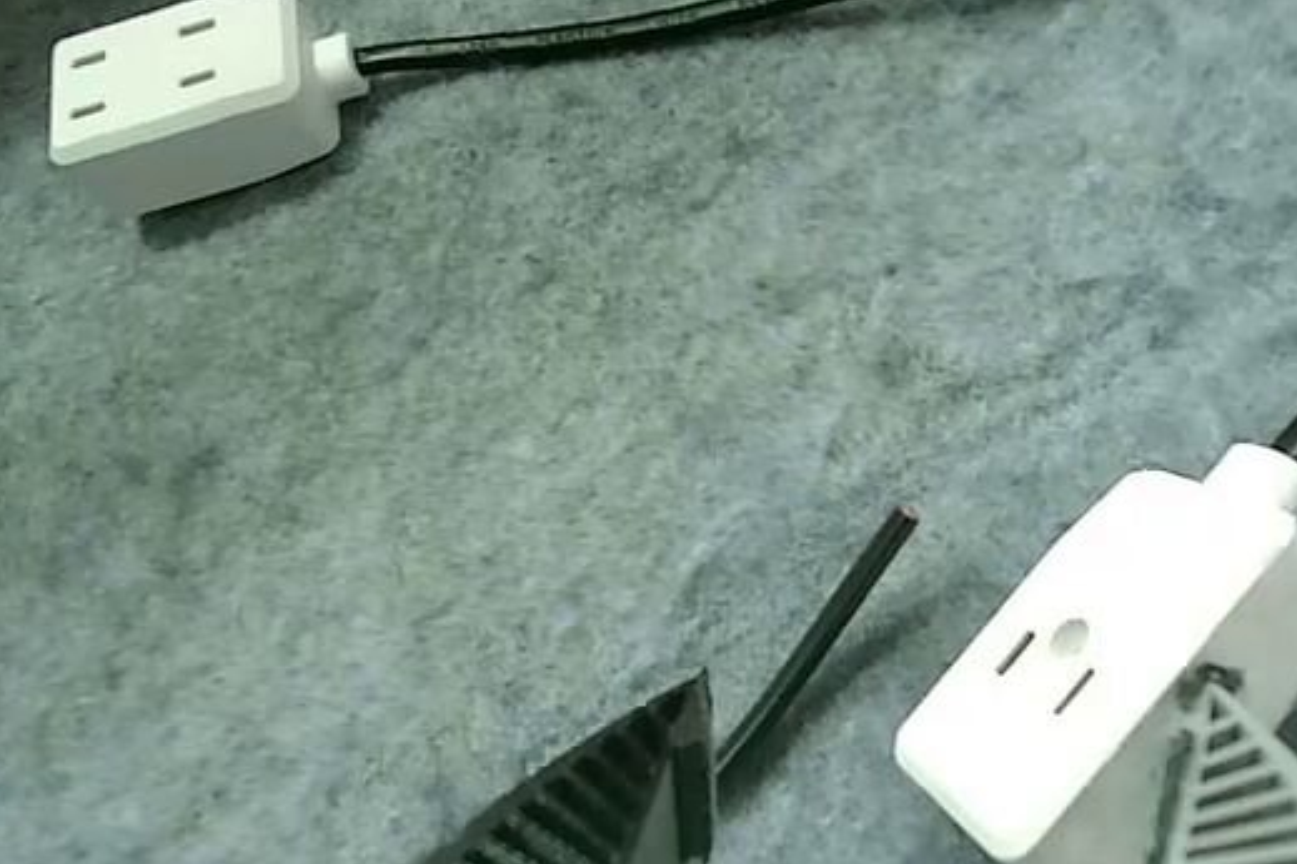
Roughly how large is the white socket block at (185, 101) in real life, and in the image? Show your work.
Actual size ≈ 5.5 cm
Edges: (51, 139), (350, 55)
Size in the image = sqrt((350 - 51)^2 + (139 - 55)^2) = 311 px
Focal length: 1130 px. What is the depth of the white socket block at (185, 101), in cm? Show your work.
Distance = focal length * actual size / size in the image = 1130 * 5.5 / 311 = 20.0 cm
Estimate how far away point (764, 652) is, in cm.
16.3
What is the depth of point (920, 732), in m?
0.135
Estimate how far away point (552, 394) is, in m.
0.186
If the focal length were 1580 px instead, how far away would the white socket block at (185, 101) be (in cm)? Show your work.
Distance = focal length * actual size / size in the image = 1580 * 5.5 / 311 = 27.9 cm
